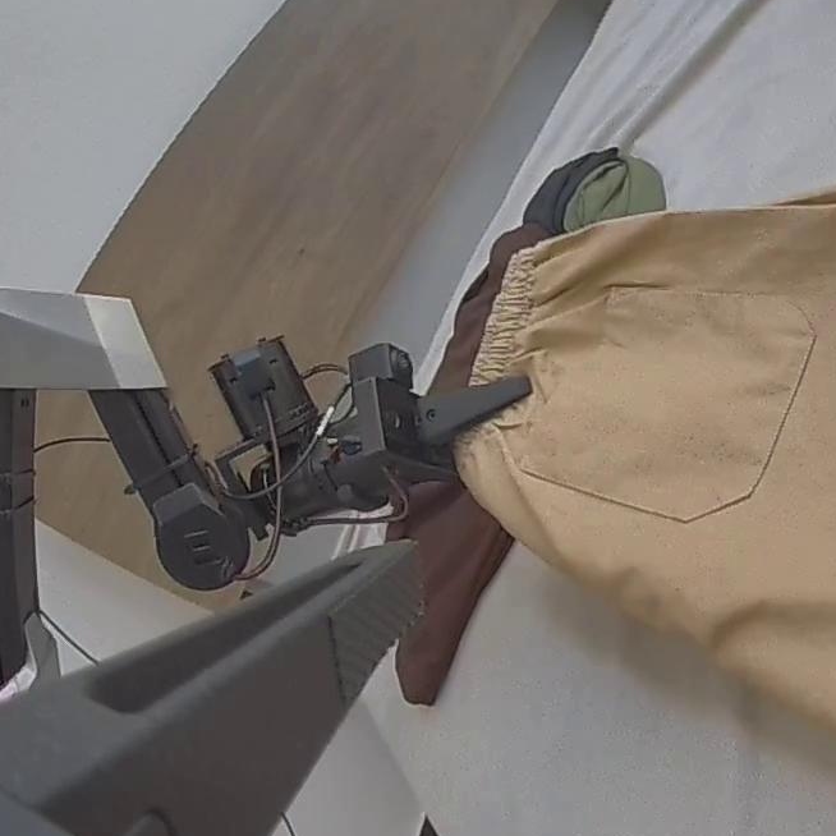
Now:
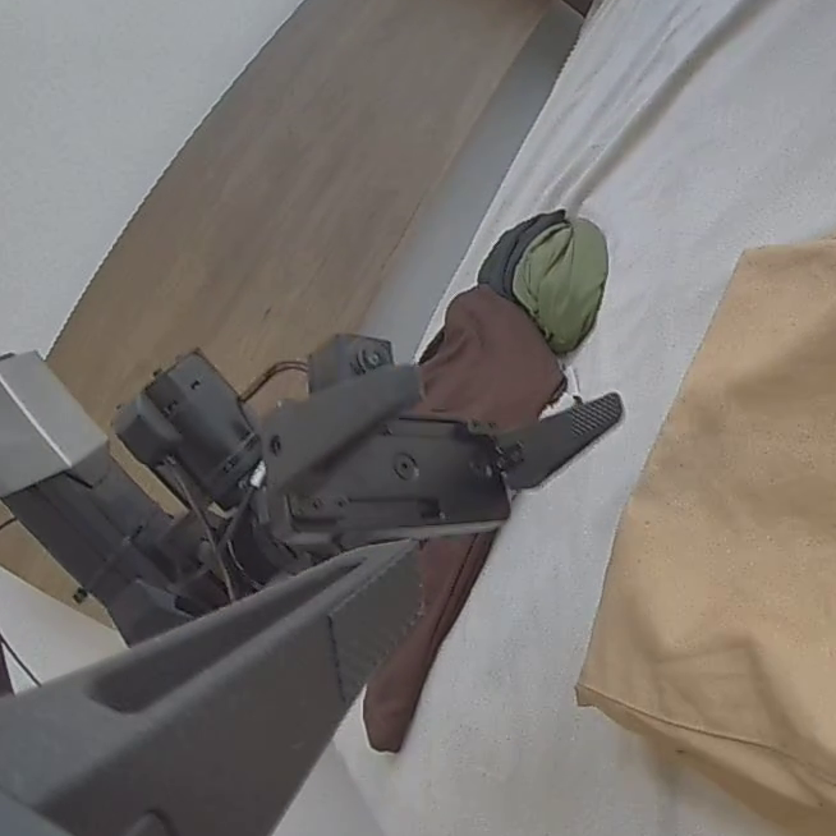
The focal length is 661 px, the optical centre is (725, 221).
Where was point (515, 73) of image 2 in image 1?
[555, 19]
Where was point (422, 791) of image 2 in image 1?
[460, 745]
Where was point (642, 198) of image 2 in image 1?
[703, 135]
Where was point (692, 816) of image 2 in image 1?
[779, 776]
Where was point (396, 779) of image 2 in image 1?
[431, 733]
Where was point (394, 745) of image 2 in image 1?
[429, 698]
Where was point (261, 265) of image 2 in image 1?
[295, 205]
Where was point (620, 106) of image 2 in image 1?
[673, 47]
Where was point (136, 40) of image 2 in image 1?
out of view
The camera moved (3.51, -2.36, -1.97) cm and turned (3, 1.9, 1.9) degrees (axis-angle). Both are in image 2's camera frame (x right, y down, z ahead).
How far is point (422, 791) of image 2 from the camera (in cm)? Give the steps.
Match in image 1: (460, 745)
Lens distortion: too large to triangulate
Depth by eye: about 35.7 cm
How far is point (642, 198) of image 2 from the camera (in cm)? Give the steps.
Match in image 1: (703, 135)
Lens distortion: small
Corrected for the turn = (703, 135) rotated by (-3, -1.9, -1.9) degrees = (679, 171)
Disparity in x = 679 - 642 = 37 px
Pixels from centre = 679 - 725 = -46 px
Depth = (focal length * move right - pixels from centre * move ahead) / disparity = (661 * 3.51 - (-46) * (-1.97)) / 37 = (2320.11 - 90.62) / 37 = 2229.49 / 37 = 60.3 cm
